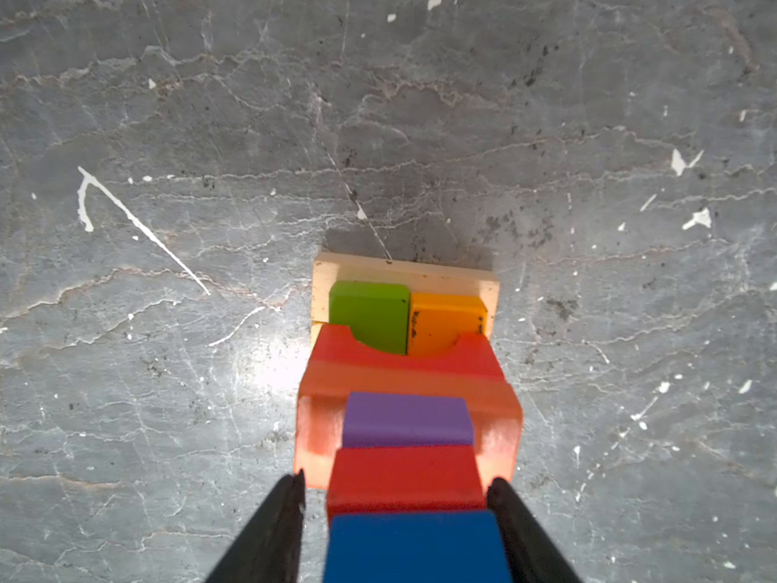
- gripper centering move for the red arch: 0 centimeters to the right / 1 centimeter up
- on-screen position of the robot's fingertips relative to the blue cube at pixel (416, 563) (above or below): above
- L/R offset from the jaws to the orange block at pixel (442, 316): 2 centimeters to the right
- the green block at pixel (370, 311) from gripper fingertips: 6 centimeters
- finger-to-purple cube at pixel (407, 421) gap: 2 centimeters
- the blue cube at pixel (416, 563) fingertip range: 3 centimeters
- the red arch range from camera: 12 centimeters
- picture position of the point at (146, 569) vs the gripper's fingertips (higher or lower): lower
